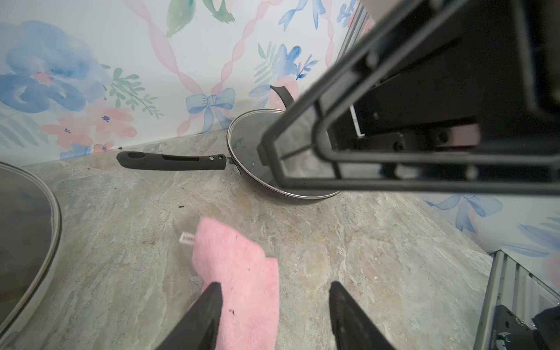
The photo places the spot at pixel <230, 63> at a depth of 51 centimetres.
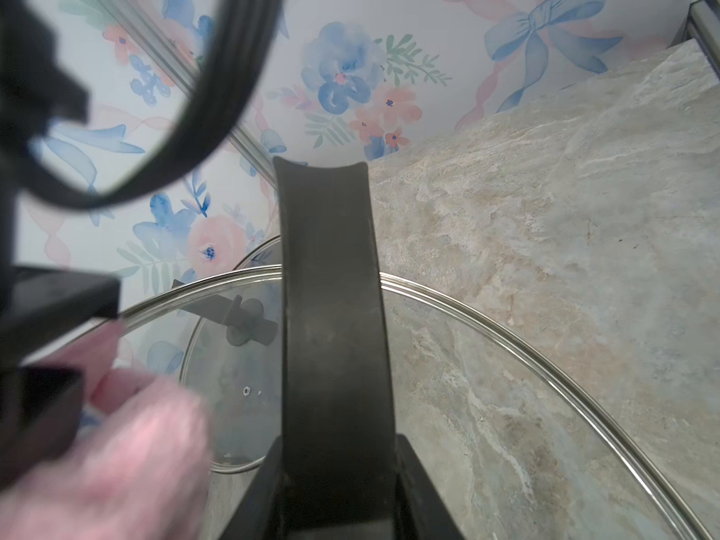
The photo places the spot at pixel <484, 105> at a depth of 56 centimetres.
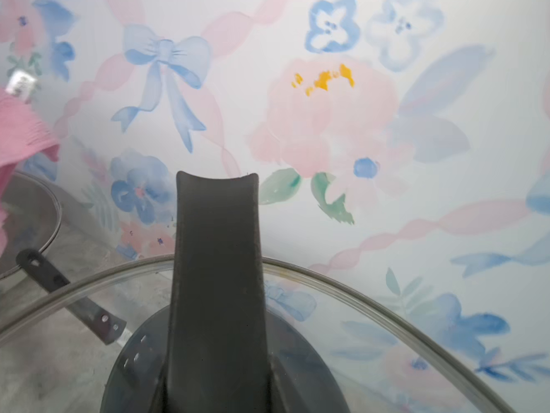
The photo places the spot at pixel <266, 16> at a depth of 36 centimetres.
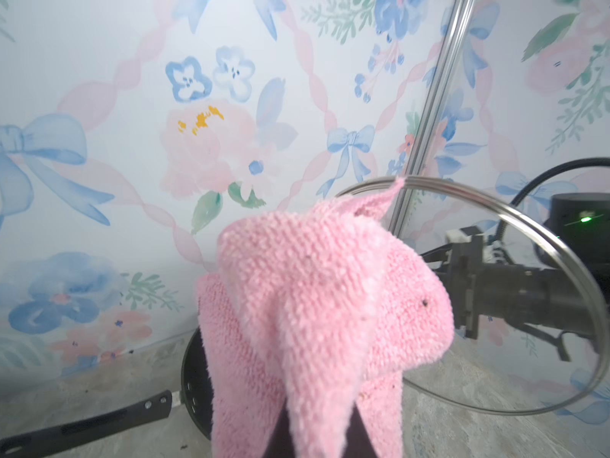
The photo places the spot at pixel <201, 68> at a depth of 41 centimetres.
